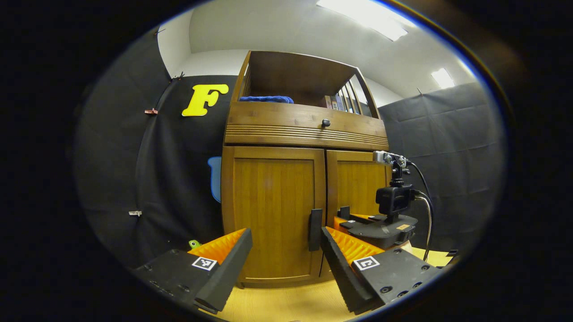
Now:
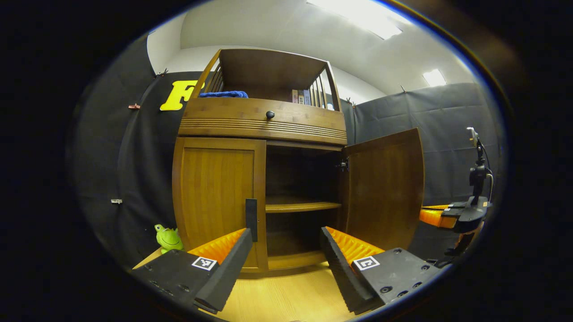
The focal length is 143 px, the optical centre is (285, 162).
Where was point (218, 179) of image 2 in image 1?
[278, 191]
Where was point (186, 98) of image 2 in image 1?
[211, 103]
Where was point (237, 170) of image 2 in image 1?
[298, 181]
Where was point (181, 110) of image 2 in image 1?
[208, 116]
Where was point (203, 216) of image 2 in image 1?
[260, 232]
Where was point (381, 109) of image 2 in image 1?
[400, 112]
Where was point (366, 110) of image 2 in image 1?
[386, 113]
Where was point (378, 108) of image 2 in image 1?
[398, 111]
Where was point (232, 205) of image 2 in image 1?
[292, 217]
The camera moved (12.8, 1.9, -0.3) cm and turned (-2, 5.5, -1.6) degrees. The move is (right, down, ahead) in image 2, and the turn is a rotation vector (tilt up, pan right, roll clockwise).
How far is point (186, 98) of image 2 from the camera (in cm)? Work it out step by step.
Same point in image 1: (211, 103)
Lens distortion: too large to triangulate
Depth by eye ~ 72.8 cm
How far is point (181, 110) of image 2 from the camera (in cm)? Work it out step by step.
Same point in image 1: (208, 116)
Lens distortion: too large to triangulate
Depth by eye ~ 71.0 cm
